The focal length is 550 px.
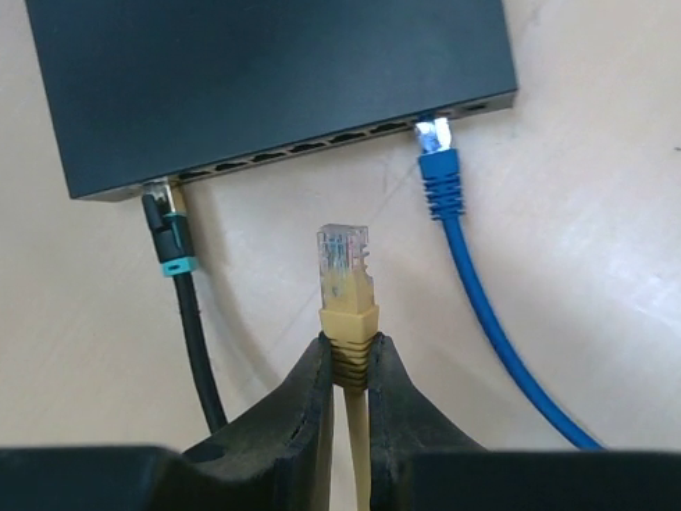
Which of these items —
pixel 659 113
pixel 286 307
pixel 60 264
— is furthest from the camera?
pixel 60 264

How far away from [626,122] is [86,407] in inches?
9.26

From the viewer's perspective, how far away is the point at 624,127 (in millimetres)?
179

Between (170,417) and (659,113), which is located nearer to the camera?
(659,113)

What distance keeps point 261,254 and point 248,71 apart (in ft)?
0.217

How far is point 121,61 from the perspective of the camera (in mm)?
192

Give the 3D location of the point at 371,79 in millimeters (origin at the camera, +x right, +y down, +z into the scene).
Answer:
(10, -55, 174)

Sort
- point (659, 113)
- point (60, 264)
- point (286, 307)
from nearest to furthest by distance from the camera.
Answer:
1. point (659, 113)
2. point (286, 307)
3. point (60, 264)

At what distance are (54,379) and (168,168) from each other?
0.113 m

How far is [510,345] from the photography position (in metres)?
0.187

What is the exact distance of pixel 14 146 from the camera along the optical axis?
0.233 meters

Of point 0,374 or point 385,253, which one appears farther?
point 0,374

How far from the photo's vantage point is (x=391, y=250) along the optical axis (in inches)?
7.86

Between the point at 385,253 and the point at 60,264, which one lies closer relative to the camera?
the point at 385,253

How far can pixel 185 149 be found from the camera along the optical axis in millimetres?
189

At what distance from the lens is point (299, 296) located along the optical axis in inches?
8.22

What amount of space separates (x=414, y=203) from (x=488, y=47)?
0.057 metres

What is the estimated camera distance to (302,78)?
17.9cm

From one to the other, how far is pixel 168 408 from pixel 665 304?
191mm

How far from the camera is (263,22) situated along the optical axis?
0.592 ft

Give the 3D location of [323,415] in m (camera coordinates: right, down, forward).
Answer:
(-0.003, 0.027, 0.091)

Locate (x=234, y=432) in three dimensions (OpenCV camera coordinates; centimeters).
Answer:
(-1.6, 2.7, 8.3)

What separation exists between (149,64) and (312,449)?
0.518ft
